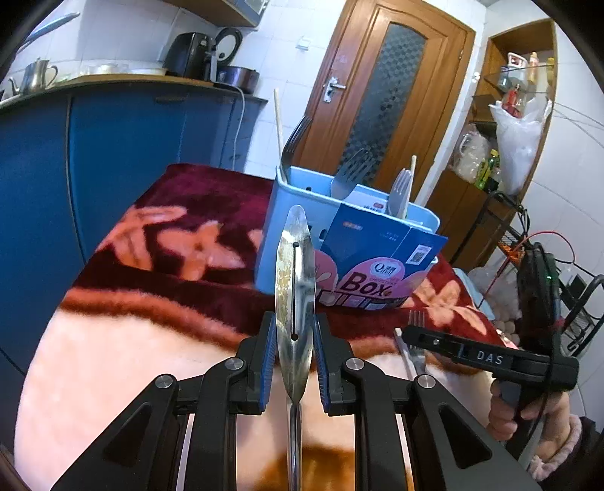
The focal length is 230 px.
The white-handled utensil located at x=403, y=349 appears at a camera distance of 19.8 cm.
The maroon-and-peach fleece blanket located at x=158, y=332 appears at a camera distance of 14.7 cm.
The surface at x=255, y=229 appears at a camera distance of 30.0 cm.
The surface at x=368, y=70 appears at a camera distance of 100.6 cm.
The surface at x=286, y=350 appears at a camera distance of 11.0 cm.
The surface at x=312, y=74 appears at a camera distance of 109.5 cm.
